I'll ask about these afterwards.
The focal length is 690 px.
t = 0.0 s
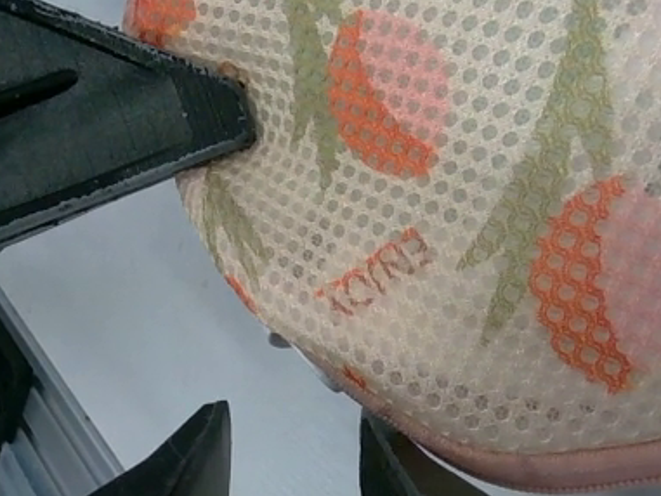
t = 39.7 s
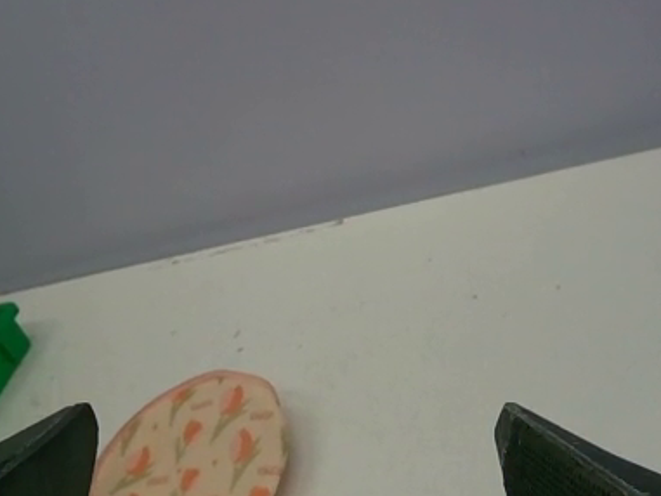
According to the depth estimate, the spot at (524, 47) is 749 millimeters from the camera.
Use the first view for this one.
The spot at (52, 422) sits 359 millimeters from the camera.
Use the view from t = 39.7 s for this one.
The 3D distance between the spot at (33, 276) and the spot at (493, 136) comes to 712 millimeters.
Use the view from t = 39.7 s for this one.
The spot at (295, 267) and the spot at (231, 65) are 243 millimeters apart.
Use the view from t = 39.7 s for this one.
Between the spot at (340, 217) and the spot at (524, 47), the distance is 280 millimeters.
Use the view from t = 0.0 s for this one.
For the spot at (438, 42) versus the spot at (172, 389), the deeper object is the spot at (172, 389).
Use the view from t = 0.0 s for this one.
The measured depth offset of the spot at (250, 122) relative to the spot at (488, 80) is 26 millimeters.
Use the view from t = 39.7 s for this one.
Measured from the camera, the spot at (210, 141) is 860 millimeters away.
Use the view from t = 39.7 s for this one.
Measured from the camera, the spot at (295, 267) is 801 millimeters away.
